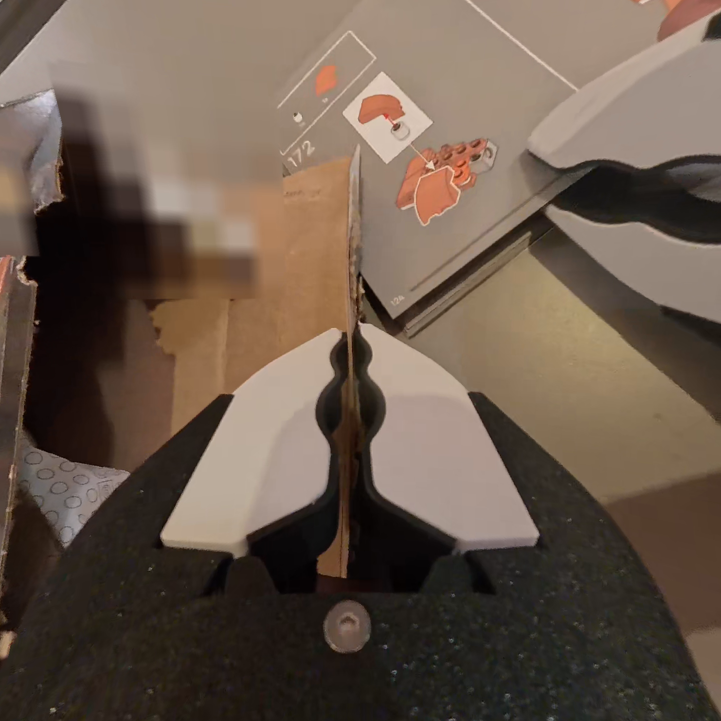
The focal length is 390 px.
Is point (245,18) farther from the camera than point (681,384), or is it the other way around? point (245,18)
Can you tell how far point (691,282) is from the camera? about 4.1 inches
How far away from the viewer does point (124,524) sit? about 2.6 inches
How far does point (71,425) sit from point (660,413)? about 10.7 inches
What depth does the camera see point (660,413) at? about 5.1 inches
